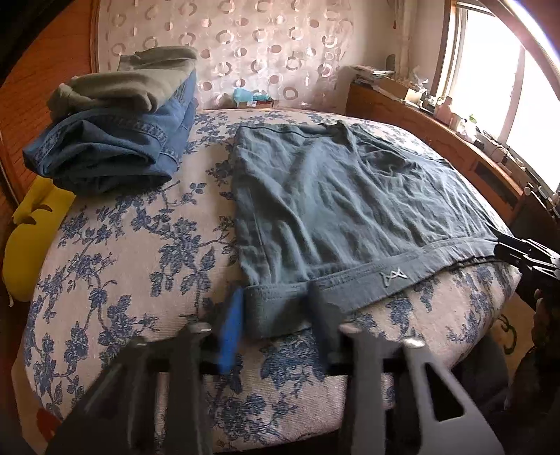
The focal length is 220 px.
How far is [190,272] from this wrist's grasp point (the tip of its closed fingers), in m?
0.056

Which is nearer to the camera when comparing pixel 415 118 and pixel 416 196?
pixel 416 196

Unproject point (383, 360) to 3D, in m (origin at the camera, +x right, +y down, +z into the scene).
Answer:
(0.039, 0.044, 0.060)

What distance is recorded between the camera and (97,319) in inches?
3.85

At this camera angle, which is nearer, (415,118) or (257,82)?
(415,118)

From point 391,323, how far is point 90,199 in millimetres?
303

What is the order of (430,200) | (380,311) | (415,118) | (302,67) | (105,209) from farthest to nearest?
(302,67) > (415,118) > (430,200) > (105,209) > (380,311)

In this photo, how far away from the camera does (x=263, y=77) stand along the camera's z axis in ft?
5.108

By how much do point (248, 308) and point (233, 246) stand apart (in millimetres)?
51

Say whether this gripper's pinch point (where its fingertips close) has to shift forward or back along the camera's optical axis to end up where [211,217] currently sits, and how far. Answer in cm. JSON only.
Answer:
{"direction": "forward", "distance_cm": 3.7}

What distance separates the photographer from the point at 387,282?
0.132 m

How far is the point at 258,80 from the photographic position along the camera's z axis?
1.575 meters

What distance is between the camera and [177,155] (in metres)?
0.204

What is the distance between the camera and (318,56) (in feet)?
4.752

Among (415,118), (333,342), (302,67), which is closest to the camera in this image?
(333,342)

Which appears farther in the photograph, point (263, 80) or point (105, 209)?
point (263, 80)

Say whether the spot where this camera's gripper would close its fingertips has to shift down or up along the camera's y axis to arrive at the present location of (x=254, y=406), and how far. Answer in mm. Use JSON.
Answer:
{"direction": "down", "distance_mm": 49}

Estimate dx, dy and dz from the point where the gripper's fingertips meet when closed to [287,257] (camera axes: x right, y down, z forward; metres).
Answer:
(0.009, -0.021, 0.007)

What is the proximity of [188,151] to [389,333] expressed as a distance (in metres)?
0.281

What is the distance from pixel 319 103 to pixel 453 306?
2.190 metres

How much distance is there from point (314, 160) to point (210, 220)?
0.455ft

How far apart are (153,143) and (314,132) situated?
9.16 inches

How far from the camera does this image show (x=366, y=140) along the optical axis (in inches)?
12.01

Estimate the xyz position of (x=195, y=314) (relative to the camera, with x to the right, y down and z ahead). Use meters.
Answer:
(-0.045, 0.045, 0.113)

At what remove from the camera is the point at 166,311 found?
0.112 meters

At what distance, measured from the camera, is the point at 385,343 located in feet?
0.219

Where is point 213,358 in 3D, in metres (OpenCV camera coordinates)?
(-0.021, 0.043, 0.065)
